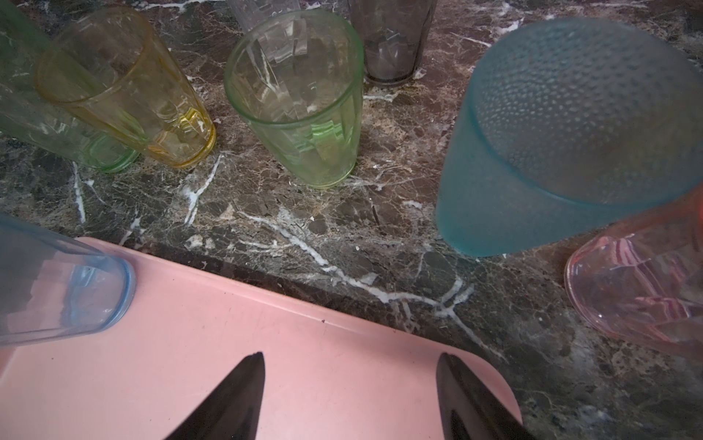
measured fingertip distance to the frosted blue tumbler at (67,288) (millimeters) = 195
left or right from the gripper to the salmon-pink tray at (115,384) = left
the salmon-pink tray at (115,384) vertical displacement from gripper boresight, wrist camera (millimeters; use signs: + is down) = 96
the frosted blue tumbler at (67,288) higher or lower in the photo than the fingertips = higher
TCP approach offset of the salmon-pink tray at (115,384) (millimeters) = 58
